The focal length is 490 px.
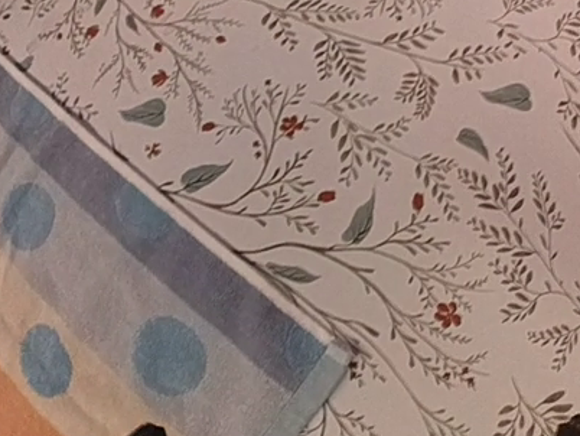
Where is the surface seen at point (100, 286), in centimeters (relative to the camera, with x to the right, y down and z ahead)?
(-11.6, 4.2, 28.4)

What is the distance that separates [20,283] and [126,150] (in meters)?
0.114

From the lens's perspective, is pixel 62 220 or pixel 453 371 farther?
pixel 62 220

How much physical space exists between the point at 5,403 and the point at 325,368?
219mm

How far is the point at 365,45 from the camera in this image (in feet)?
0.941

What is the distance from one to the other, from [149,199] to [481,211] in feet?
0.632

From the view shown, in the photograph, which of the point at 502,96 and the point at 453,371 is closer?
the point at 453,371

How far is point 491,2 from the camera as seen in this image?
0.280 meters

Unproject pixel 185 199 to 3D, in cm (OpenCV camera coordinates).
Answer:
(-6.2, -1.0, 28.6)

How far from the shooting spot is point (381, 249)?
26.1cm

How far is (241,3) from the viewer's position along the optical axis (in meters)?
0.308

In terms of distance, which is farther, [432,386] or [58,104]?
[58,104]

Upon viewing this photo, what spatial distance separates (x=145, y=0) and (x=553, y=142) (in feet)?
0.955

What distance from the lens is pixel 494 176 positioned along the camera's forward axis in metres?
0.258

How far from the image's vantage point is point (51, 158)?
0.308m

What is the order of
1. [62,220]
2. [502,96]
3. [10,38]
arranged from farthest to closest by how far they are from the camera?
[10,38], [62,220], [502,96]

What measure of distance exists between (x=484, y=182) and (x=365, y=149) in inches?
2.74

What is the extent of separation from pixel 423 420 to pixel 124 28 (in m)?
0.316

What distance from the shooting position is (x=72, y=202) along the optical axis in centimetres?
29.8

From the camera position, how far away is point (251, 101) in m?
0.291

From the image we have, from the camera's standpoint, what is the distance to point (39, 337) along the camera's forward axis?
0.284 meters

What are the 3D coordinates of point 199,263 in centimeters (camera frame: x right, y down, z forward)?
(-5.1, 2.6, 27.6)

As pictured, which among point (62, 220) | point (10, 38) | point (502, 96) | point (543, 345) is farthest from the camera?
point (10, 38)
